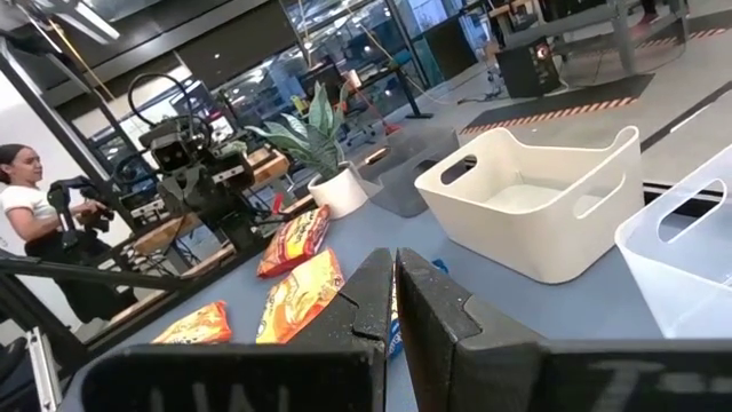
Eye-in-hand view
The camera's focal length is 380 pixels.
From the tips of the fingers, how far is it to the grey bin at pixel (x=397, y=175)?
Options: 0.428 meters | 0.110 meters | 0.217 meters
0.428 meters
